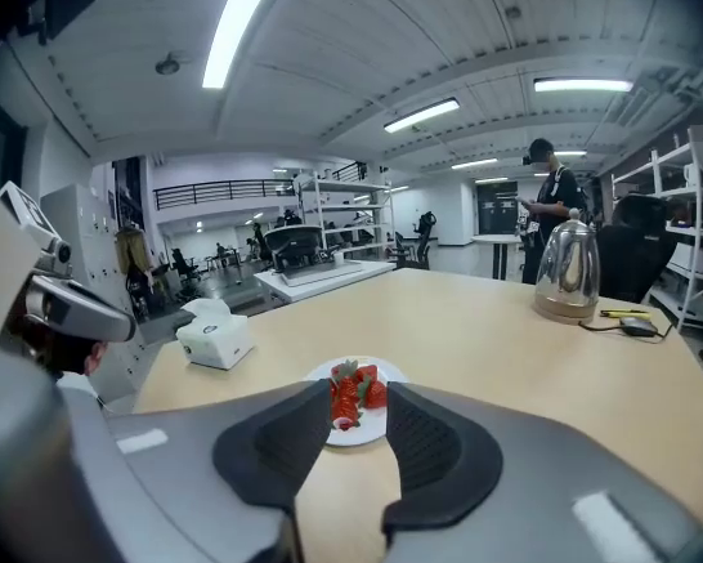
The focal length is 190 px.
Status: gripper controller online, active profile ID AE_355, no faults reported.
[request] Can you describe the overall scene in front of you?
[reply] I'm looking across a light wood-coloured tabletop in a large indoor workspace, with strawberries on a plate between my gripper's fingers. A tissue box and a kettle-like vessel also sit on the table. Behind it are shelves, chairs, a standing person and bright ceiling lights.
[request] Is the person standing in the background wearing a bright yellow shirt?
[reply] No, the shirt is dark.
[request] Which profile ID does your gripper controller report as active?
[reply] The active profile ID is AE_355.
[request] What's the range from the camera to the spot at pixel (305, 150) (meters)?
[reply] Looking through the camera, the spot at pixel (305, 150) is about 3.4 meters away.
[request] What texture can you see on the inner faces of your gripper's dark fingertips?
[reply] They have a ridged, ribbed texture.
